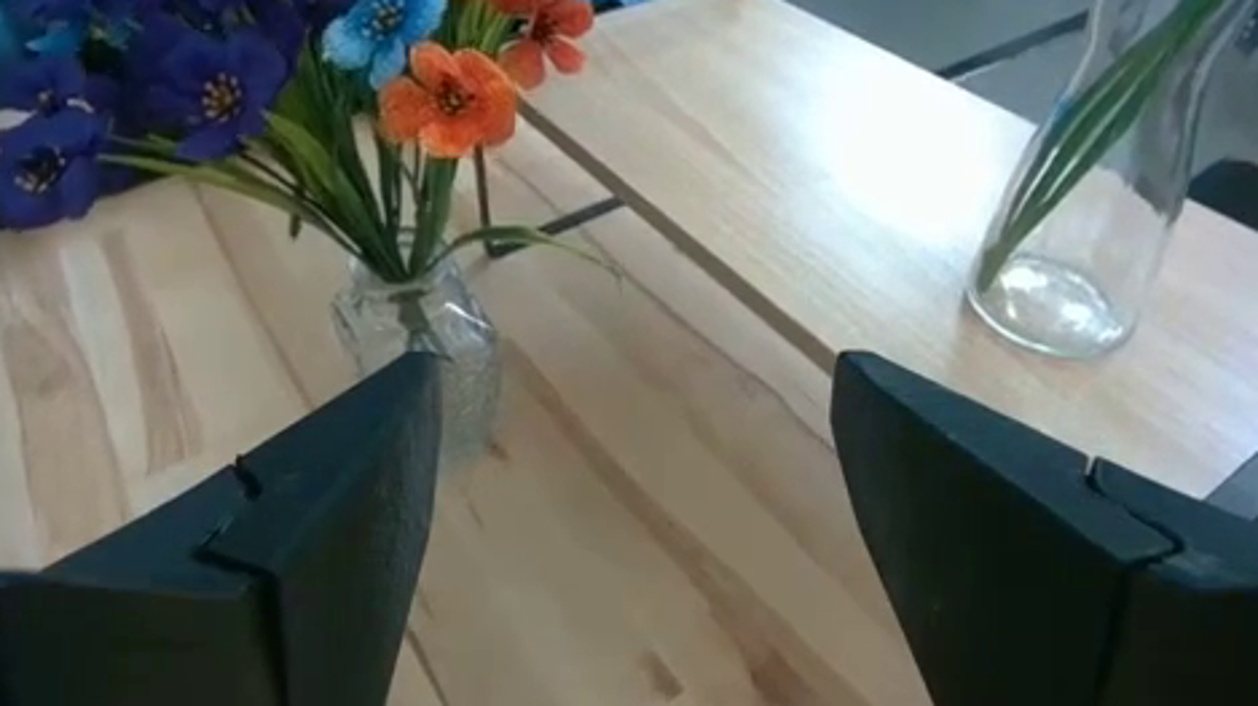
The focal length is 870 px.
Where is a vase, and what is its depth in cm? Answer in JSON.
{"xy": [1058, 280], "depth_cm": 31.7}
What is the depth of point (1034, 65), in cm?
247.6
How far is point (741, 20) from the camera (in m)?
0.525
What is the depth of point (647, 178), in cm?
39.8
